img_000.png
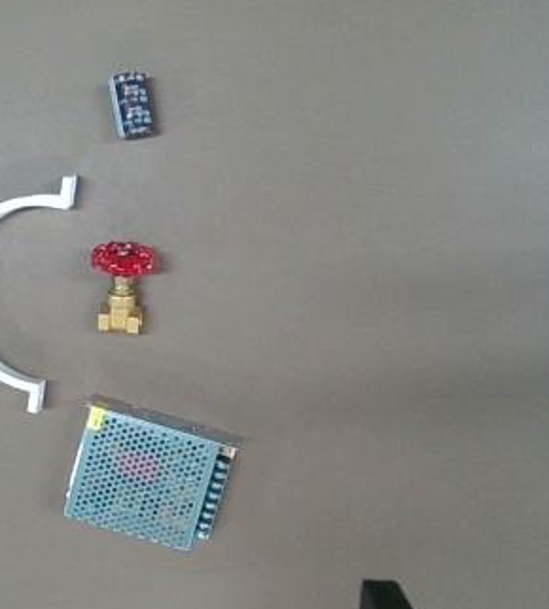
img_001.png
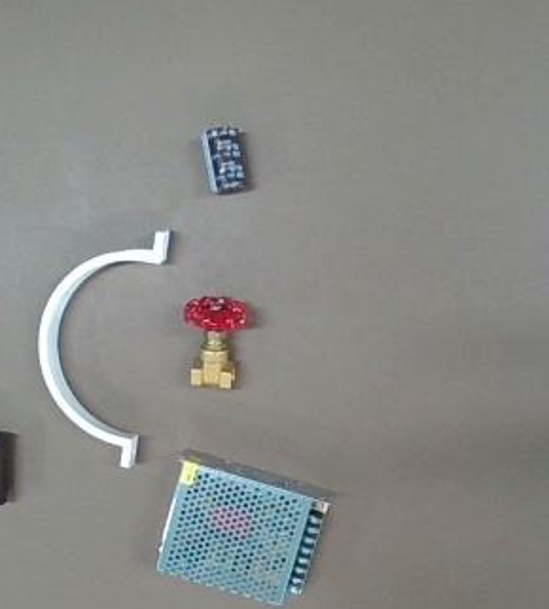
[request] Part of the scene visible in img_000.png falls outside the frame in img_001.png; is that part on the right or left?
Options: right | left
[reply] right
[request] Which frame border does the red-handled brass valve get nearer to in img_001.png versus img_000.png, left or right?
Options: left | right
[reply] right
